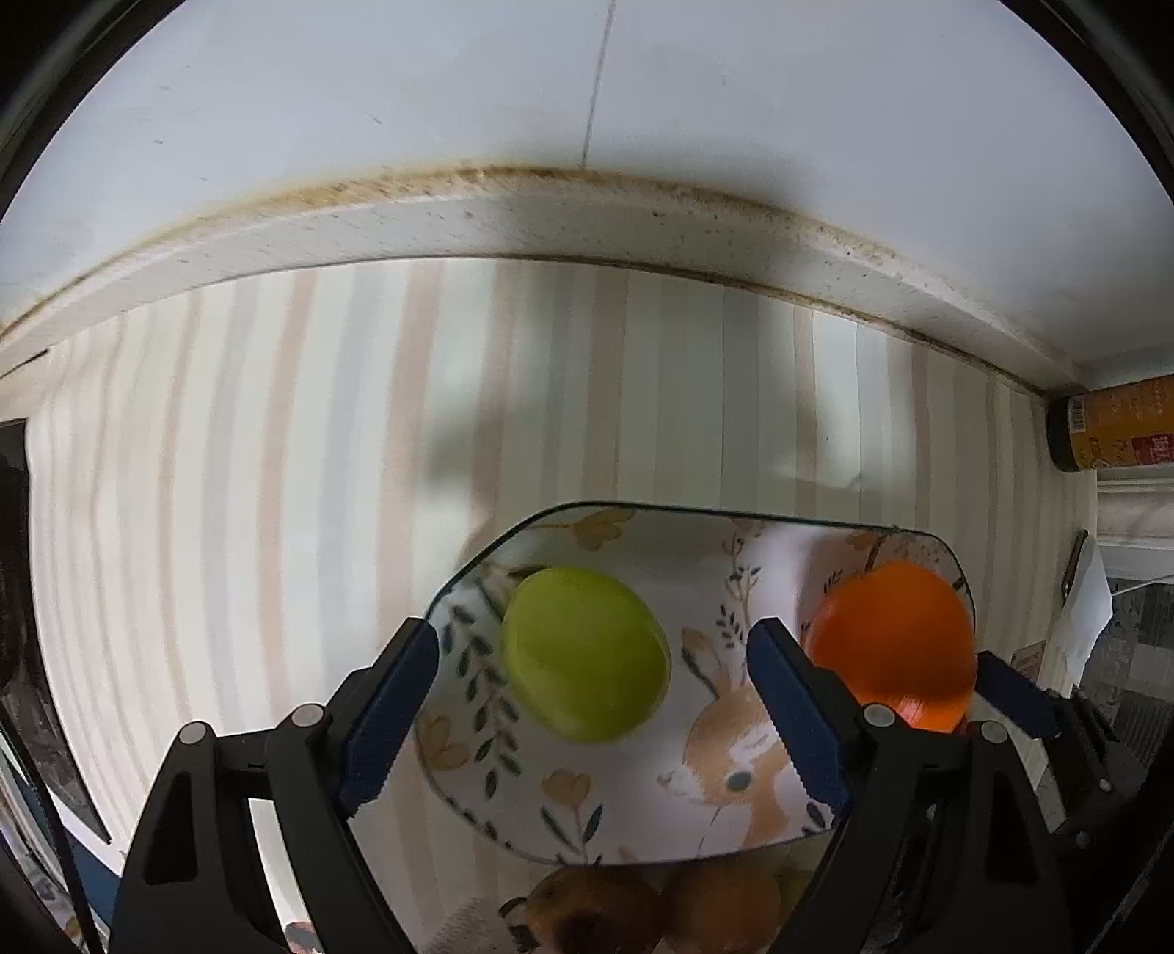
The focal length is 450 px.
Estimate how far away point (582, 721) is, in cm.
12.2
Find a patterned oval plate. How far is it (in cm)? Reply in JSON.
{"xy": [703, 780], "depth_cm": 17.2}
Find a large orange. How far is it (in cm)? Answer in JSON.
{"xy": [890, 630], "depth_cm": 12.4}
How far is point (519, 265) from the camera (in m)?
0.173
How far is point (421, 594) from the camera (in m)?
0.168
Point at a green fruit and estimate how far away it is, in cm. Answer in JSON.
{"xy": [585, 643], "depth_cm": 11.9}
